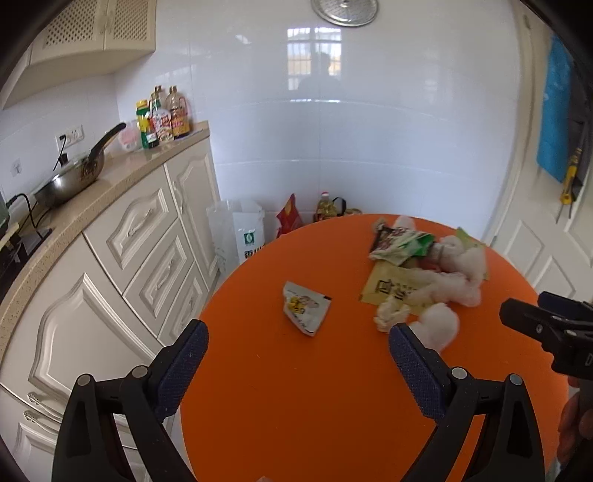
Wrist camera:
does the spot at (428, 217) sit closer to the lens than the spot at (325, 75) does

No

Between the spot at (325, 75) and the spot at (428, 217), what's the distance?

0.959 metres

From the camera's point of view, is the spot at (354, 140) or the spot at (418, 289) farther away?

The spot at (354, 140)

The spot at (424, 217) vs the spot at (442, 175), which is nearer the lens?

The spot at (442, 175)

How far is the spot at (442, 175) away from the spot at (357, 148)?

0.485 metres

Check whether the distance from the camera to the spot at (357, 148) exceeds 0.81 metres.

Yes

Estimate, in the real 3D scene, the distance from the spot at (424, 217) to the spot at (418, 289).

1.033 metres

